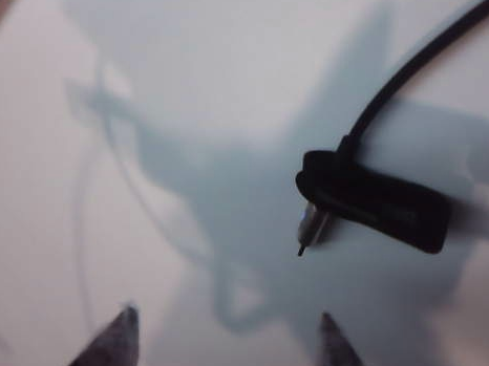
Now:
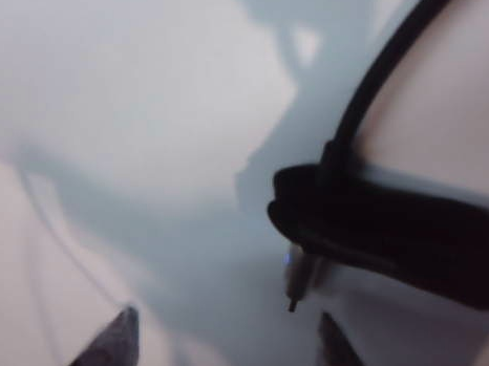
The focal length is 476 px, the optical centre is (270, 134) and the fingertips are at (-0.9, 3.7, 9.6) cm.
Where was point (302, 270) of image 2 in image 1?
[313, 222]
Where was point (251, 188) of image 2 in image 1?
[286, 160]
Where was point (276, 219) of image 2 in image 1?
[300, 185]
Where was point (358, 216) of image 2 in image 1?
[360, 187]
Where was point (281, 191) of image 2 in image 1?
[307, 165]
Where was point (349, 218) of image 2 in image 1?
[355, 188]
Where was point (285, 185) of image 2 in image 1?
[310, 161]
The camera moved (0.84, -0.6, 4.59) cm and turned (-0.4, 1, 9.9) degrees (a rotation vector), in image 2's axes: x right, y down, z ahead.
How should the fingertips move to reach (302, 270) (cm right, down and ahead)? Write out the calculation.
Match in image 1: (313, 222)
Lens distortion: small
With the camera's turn undone = (313, 222) rotated by (0.4, -1, -9.9) degrees = (319, 210)
Shift in y = 210 - 270 = -60 px
Pixels from centre = 210 - 134 = 76 px
Depth = (focal length * move down - pixels from centre * move ahead) / shift = (476 * (-0.6) - 76 * 4.59) / (-60) = (-285.6 - 348.84) / (-60) = -634.44 / (-60) = 10.6 cm
Right of the camera = (x - centre x) * depth / focal length = (302 - 270) * 10.6 / 476 = 0.7 cm
Down from the camera = (y - centre y) * depth / focal length = (270 - 134) * 10.6 / 476 = 3.0 cm
From the fingertips = (right, down, depth) - fingertips = (0.7, 3.0, 10.6) - (-0.9, 3.7, 9.6) = (1.6, -0.7, 1.0) cm
If I closed now, would that point be between the fingertips? maybe
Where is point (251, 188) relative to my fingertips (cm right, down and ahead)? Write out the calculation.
Match in image 1: (286, 160)
Lens distortion: small
With the camera's turn undone = (286, 160) rotated by (0.4, -1, -9.9) degrees = (282, 154)
Shift in y = 154 - 188 = -34 px
Pixels from centre = 154 - 134 = 20 px
Depth = (focal length * move down - pixels from centre * move ahead) / shift = (476 * (-0.6) - 20 * 4.59) / (-34) = (-285.6 - 91.8) / (-34) = -377.4 / (-34) = 11.1 cm
Right of the camera = (x - centre x) * depth / focal length = (251 - 270) * 11.1 / 476 = -0.4 cm
Down from the camera = (y - centre y) * depth / focal length = (188 - 134) * 11.1 / 476 = 1.3 cm
From the fingertips = (right, down, depth) - fingertips = (-0.4, 1.3, 11.1) - (-0.9, 3.7, 9.6) = (0.5, -2.4, 1.5) cm
If I closed now, would that point be between the fingertips? no
